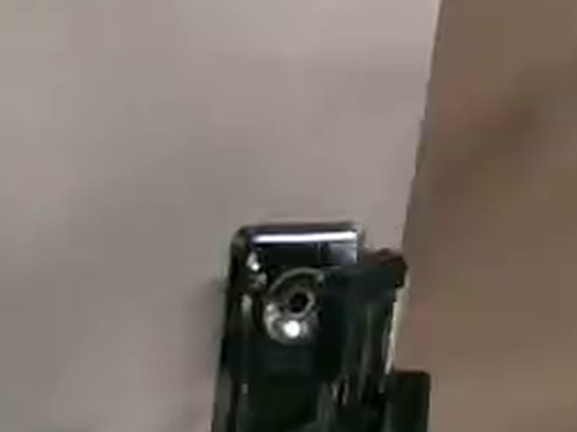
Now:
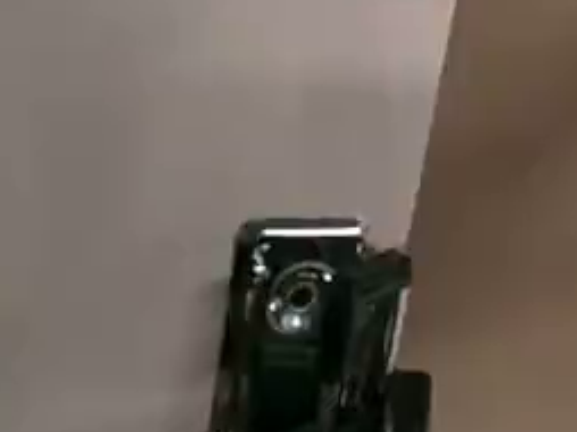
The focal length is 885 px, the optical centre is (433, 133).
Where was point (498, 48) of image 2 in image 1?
[440, 112]
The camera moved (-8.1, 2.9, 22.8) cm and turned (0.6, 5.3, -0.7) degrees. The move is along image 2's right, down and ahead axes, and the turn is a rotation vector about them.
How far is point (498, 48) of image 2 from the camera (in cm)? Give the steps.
In image 1: (440, 112)
Lens distortion: small
Corrected for the turn = (440, 112) rotated by (-0.6, -5.3, 0.7) degrees = (358, 121)
Parallax in x = 358 - 498 = -140 px
Pixels from centre = 358 - 433 = -75 px
Depth = (focal length * move right - pixels from centre * move ahead) / parallax = (885 * (-8.1) - (-75) * 22.8) / (-140) = (-7168.5 - (-1710)) / (-140) = -5458.5 / (-140) = 39.0 cm
